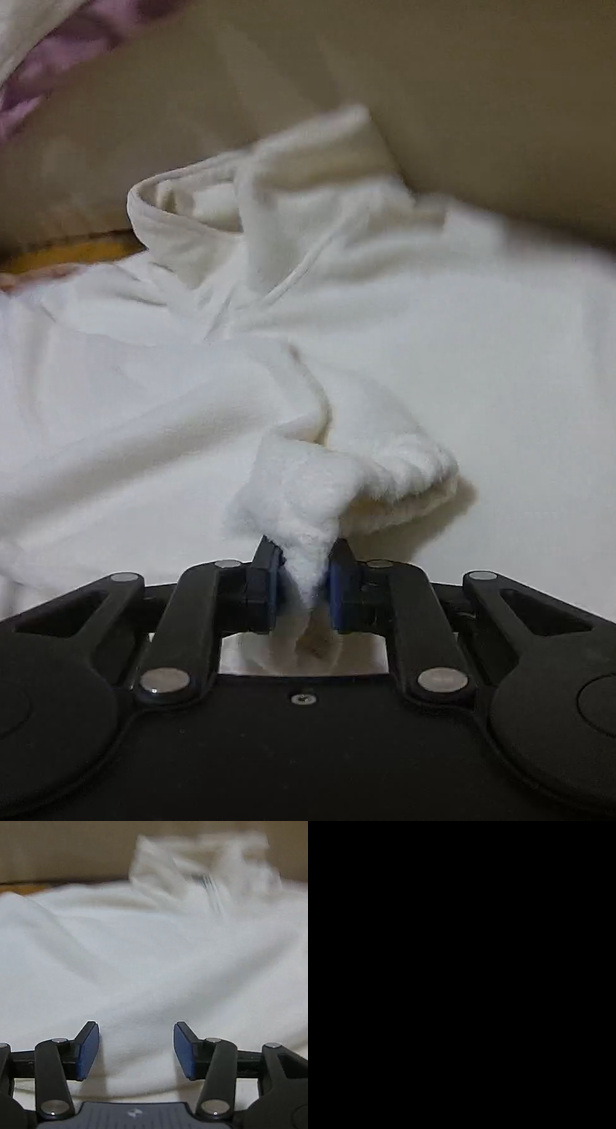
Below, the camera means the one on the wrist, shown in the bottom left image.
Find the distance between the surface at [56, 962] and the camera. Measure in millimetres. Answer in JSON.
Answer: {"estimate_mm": 235}
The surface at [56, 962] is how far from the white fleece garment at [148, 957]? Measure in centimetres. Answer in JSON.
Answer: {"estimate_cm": 8.3}
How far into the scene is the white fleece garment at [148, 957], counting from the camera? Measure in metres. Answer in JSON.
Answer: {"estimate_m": 0.249}
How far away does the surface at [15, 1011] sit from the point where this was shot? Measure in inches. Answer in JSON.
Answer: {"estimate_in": 7.6}
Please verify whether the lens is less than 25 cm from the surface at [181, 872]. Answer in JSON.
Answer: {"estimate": false}
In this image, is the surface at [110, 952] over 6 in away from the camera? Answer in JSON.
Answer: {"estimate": true}
